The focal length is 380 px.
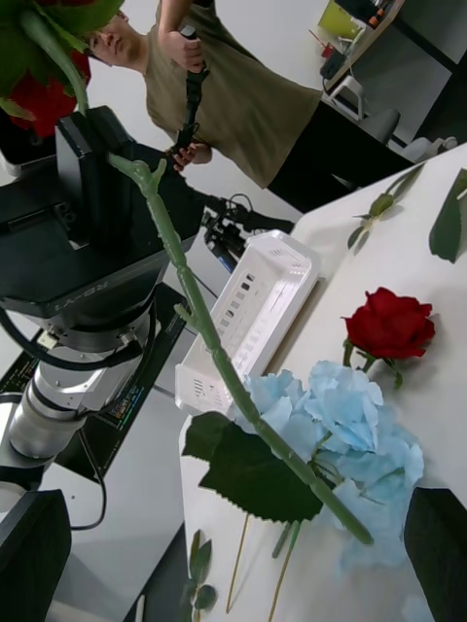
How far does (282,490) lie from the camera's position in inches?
10.37

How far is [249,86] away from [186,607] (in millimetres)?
1407

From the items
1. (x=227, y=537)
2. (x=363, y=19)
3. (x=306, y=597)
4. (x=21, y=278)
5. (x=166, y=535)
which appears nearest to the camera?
(x=21, y=278)

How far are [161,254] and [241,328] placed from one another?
28.39 inches

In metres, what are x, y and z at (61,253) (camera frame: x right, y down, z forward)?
(-0.087, -0.031, 0.199)

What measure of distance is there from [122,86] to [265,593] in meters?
2.47

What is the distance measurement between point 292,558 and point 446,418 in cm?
21.4

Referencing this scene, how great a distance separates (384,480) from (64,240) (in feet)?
0.86

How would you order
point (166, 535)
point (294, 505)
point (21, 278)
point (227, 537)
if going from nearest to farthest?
point (21, 278) → point (294, 505) → point (227, 537) → point (166, 535)

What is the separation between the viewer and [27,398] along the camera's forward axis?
414 mm

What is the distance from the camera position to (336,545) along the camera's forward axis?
0.34m

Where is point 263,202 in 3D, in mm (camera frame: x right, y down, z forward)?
(220, -700, 2434)

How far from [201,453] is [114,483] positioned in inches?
97.80

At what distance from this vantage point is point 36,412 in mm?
408

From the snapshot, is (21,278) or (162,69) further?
(162,69)

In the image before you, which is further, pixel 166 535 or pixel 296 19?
pixel 166 535

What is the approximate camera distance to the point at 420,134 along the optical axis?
8.247ft

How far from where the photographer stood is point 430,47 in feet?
5.53

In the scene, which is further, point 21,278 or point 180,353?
point 180,353

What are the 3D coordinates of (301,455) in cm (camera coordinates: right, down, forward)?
(5.5, 10.8, 28.8)

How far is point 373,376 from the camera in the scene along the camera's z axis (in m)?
0.42

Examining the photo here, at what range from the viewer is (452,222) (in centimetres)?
40.2

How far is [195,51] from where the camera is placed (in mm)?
1062
